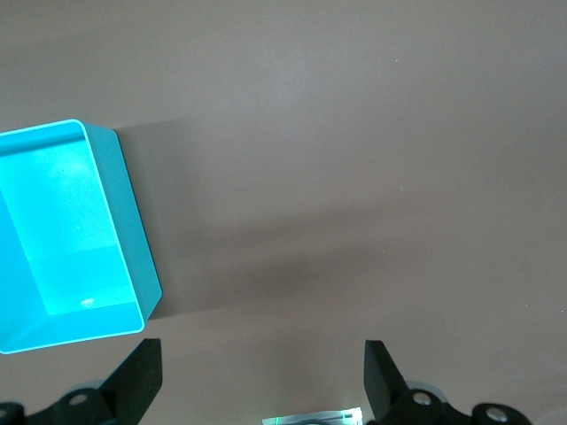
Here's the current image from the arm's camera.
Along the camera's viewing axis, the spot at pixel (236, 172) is 0.556 m out.
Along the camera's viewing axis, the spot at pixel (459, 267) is 0.592 m out.
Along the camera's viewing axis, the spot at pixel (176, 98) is 0.528 m out.
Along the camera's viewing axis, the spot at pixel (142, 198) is 0.570 m out.
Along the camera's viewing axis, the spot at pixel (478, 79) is 0.513 m out.
